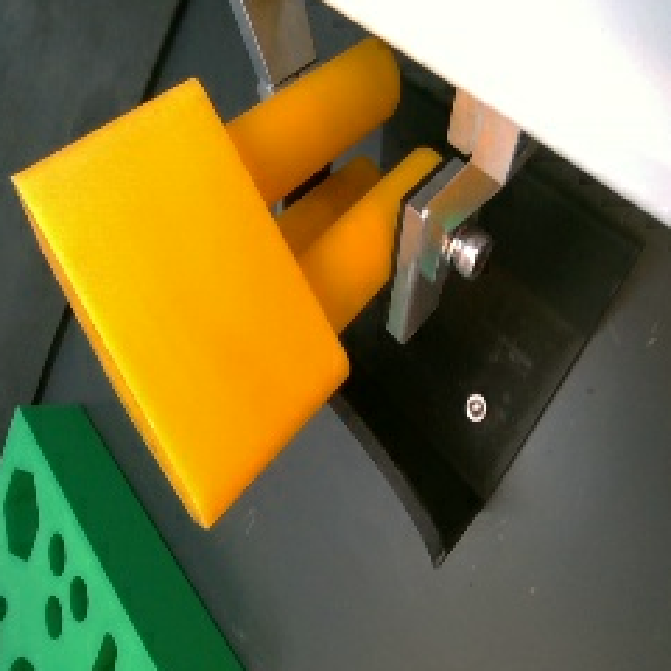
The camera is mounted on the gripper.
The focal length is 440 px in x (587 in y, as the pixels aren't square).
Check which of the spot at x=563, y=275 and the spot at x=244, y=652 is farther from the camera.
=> spot at x=244, y=652
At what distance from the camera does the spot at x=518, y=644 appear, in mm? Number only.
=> 198
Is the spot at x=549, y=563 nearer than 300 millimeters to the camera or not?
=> yes
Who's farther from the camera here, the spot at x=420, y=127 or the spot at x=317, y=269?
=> spot at x=420, y=127
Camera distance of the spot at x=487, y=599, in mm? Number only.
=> 205
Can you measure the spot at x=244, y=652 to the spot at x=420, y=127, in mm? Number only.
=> 251
